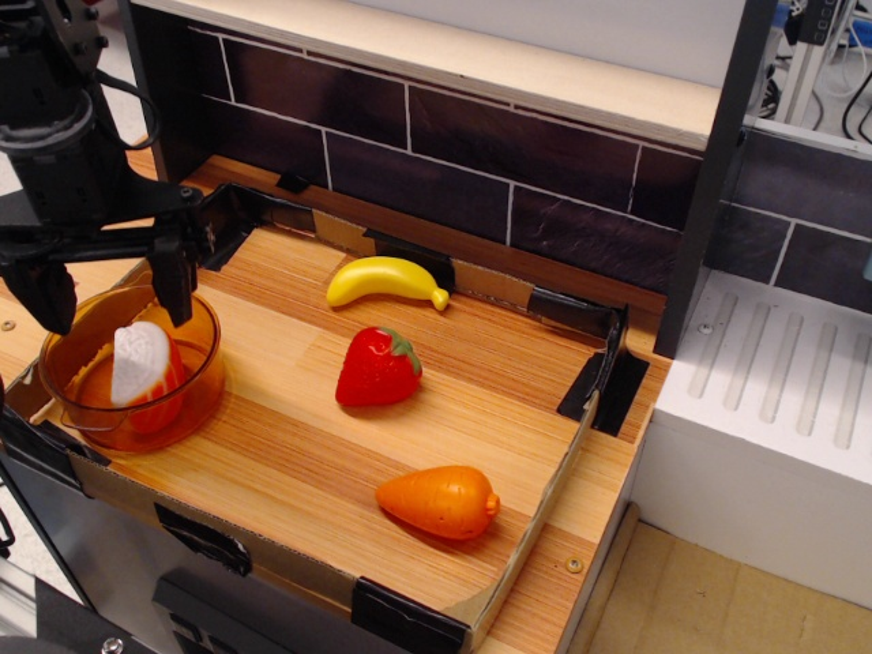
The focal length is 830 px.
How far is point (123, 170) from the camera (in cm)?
36.1
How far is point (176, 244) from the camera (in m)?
0.35
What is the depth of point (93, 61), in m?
0.31
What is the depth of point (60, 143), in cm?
30.3
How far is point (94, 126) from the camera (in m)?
0.32
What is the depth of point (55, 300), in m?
0.38
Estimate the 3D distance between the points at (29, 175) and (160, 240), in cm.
5.6
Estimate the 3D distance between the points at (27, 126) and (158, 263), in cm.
7.6
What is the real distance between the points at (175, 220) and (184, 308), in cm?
4.4
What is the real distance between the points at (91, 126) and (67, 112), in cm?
1.1
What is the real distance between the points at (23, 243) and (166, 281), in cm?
6.2
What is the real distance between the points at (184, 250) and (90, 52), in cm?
8.8
